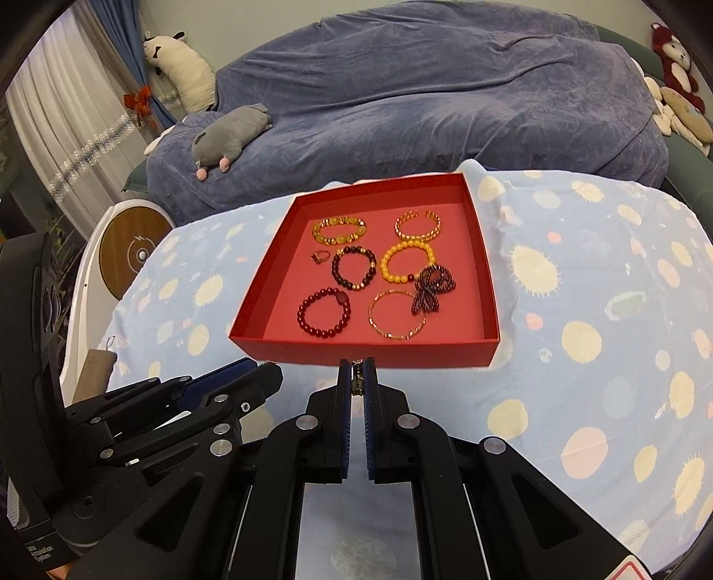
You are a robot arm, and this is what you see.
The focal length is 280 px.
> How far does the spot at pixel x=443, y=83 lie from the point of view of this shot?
835 mm.
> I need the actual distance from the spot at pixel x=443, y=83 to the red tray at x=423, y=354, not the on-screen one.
1158 mm.
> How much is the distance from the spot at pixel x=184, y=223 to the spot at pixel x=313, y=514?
1364 mm.
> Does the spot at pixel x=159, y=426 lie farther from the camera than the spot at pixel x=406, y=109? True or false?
False.
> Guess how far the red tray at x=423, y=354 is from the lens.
209 mm.
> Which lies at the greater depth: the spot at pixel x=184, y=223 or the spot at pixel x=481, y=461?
The spot at pixel x=184, y=223.
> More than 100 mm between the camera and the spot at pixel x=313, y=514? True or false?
True.
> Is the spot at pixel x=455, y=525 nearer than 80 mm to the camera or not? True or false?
True.
